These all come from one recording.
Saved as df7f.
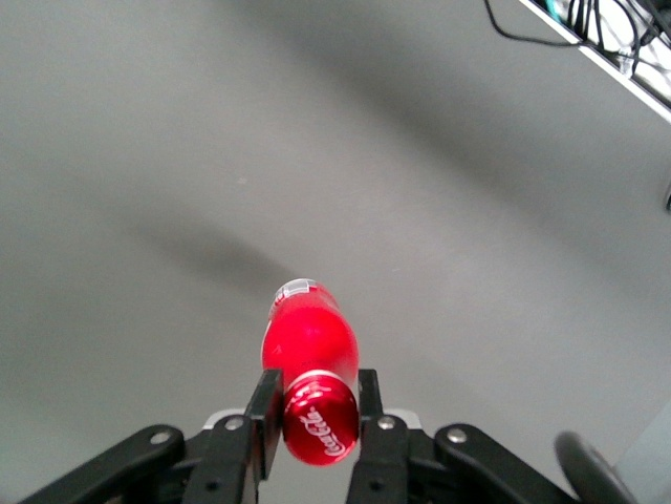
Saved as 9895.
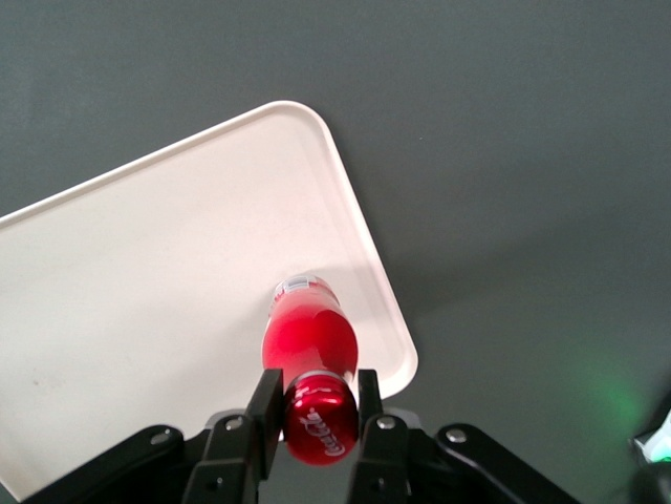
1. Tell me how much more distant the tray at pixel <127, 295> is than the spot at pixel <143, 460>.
0.221 meters
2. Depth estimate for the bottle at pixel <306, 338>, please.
0.183 meters
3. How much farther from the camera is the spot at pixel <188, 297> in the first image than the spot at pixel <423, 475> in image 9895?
0.410 meters
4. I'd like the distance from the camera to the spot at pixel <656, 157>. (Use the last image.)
0.334 meters
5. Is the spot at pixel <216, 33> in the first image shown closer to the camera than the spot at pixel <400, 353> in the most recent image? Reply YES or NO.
NO
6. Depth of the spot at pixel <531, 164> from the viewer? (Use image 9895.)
0.324 meters
